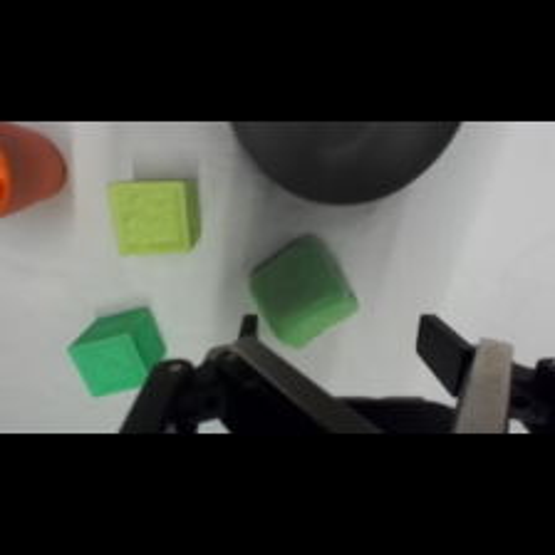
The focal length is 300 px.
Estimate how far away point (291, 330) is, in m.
0.268
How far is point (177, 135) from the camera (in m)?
0.253
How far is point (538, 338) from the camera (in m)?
0.357
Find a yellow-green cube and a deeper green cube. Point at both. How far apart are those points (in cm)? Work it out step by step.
Yellow-green cube: at (149, 216), depth ≈ 22.7 cm
Deeper green cube: at (298, 291), depth ≈ 26.5 cm
Gap in the image plane ≈ 12.9 cm
Depth gap = 26.5 − 22.7 = 3.8 cm
Distance = √(gap in the image plane² + depth gap²) = √(12.9² + 3.8²) = 13.4 cm
